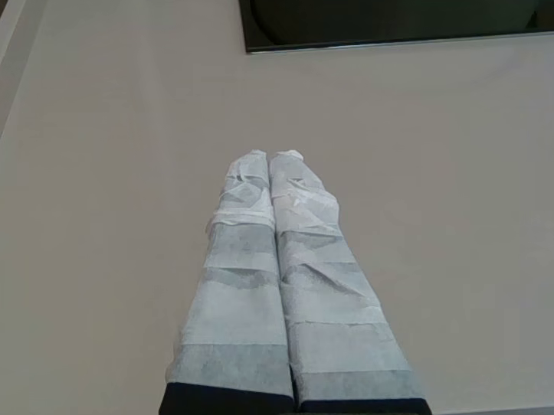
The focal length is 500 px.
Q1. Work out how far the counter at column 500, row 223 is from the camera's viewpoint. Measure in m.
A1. 0.30

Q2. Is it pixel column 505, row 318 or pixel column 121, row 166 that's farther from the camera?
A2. pixel column 121, row 166

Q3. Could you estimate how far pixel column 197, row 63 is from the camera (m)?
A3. 0.38

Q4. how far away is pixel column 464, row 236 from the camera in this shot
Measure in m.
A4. 0.29

